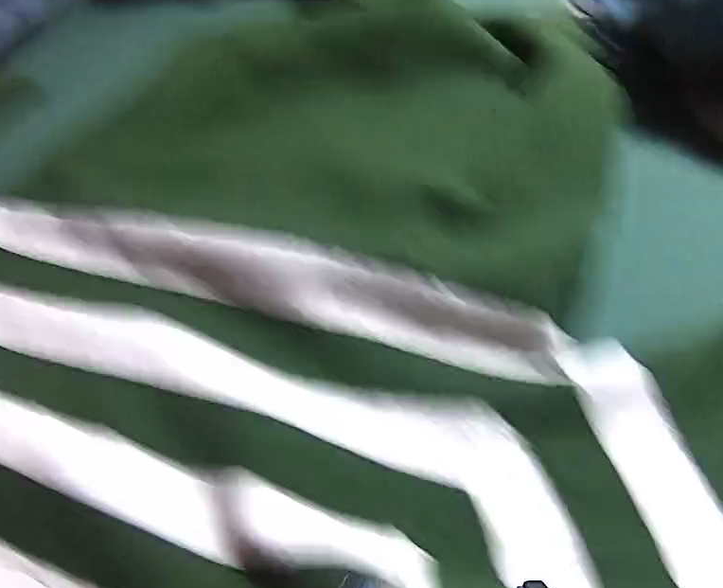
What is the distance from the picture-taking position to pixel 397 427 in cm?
25.9

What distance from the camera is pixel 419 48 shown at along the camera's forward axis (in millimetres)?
431

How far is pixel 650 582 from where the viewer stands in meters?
0.209

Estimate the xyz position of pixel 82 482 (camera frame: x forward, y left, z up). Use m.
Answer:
(0.243, 0.106, -0.066)

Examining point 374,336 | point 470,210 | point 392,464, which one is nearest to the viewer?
point 392,464

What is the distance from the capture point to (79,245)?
35.4 cm

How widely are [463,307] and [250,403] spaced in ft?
0.304

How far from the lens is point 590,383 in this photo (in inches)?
10.31

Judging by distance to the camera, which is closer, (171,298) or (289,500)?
(289,500)

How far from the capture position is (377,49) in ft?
1.416

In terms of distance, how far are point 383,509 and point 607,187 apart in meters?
0.215

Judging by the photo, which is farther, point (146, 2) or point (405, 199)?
point (146, 2)

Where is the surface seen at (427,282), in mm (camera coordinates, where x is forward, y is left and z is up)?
(290, -27, 5)

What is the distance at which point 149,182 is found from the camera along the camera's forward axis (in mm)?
386

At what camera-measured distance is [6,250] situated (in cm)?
36.2

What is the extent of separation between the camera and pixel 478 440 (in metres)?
0.253

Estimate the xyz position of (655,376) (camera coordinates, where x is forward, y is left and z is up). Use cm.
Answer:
(26.2, -11.6, -3.0)

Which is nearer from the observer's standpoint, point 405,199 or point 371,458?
point 371,458

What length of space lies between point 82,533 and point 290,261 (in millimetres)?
144

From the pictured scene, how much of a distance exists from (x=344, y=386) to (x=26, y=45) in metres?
0.531

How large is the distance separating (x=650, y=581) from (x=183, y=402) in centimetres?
18.6

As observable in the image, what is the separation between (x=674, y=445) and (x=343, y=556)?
13.3cm

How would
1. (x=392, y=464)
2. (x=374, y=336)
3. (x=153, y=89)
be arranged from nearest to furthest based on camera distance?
(x=392, y=464) < (x=374, y=336) < (x=153, y=89)
